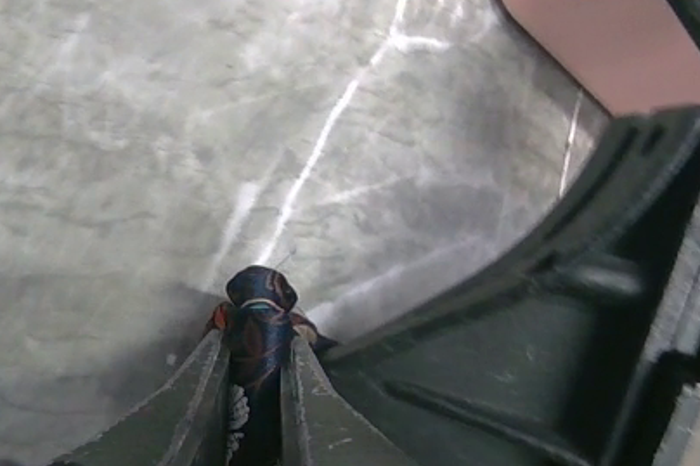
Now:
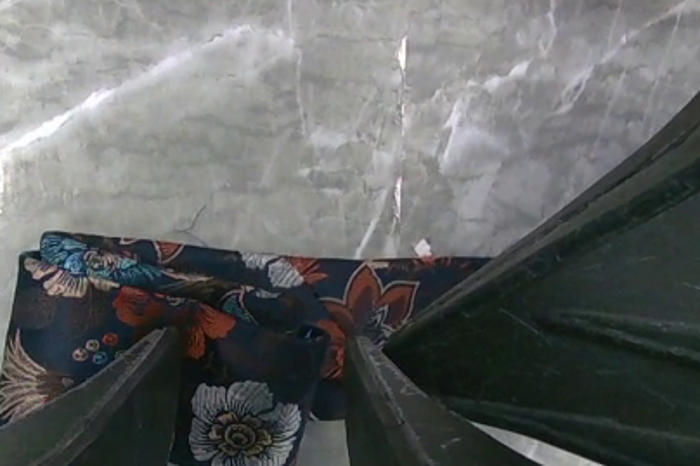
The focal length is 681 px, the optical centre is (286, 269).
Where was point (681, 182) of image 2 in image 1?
moved
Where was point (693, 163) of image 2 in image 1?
moved
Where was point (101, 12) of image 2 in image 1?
[410, 208]
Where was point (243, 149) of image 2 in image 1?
hidden
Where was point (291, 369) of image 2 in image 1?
moved
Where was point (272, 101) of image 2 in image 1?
hidden
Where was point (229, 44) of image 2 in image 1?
[467, 247]
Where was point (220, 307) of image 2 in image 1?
moved
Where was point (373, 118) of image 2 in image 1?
hidden
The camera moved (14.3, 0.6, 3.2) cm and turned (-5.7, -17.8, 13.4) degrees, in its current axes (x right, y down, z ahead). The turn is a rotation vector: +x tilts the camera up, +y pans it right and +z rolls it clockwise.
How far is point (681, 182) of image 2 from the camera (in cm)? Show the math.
Match in image 1: it moved, so can't triangulate
Depth by eye ≈ 10.0 cm
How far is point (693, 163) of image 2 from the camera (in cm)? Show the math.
Match in image 1: it moved, so can't triangulate
Depth by eye ≈ 9.8 cm
